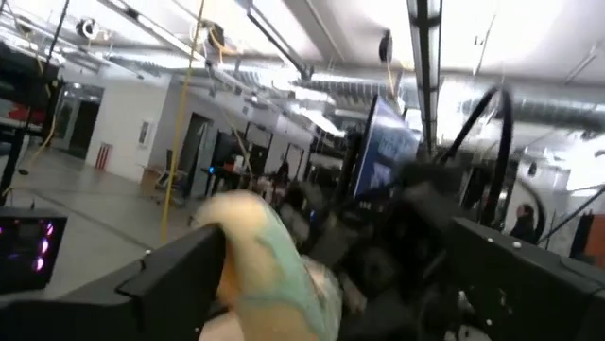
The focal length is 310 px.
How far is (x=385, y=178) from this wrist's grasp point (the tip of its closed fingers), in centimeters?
134.6

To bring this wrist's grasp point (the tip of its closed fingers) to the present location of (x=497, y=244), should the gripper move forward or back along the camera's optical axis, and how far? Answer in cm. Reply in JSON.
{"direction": "back", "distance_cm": 2.9}

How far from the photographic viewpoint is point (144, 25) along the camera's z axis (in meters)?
4.272

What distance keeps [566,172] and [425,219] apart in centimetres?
504.5

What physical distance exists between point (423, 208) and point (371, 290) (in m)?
0.062

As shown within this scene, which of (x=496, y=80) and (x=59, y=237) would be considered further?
(x=496, y=80)

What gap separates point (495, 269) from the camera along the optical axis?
0.081 metres

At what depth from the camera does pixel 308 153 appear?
530.5 centimetres

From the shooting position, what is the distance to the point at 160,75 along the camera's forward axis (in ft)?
18.379

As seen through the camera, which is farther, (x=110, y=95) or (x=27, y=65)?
(x=110, y=95)

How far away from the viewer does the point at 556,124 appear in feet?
11.503

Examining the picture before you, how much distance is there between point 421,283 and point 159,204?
5.625 meters

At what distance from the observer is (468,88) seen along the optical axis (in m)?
3.600

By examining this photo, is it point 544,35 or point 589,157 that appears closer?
point 544,35

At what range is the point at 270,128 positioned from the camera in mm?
5353

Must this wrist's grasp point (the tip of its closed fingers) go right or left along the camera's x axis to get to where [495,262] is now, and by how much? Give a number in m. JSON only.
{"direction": "right", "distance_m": 0.040}

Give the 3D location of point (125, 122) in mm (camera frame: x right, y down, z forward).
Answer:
(-3345, -948, 5660)

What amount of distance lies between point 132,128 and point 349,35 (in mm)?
4298

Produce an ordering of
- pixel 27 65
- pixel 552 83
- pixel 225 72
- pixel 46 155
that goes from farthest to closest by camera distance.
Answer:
1. pixel 46 155
2. pixel 225 72
3. pixel 552 83
4. pixel 27 65

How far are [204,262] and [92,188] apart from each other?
18.892 ft

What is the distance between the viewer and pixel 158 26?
174.12 inches

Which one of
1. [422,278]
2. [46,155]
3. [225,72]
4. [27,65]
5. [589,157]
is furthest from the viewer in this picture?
[46,155]

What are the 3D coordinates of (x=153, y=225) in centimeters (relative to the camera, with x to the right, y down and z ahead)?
(-196.2, 67.5, 395.0)

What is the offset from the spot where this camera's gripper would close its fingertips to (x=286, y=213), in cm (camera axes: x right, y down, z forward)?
(-2.4, 1.2, 13.3)

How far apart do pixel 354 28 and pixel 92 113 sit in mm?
5110

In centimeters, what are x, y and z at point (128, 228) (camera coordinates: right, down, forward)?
(-207.7, 64.5, 357.1)

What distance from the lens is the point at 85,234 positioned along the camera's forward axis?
316.8cm
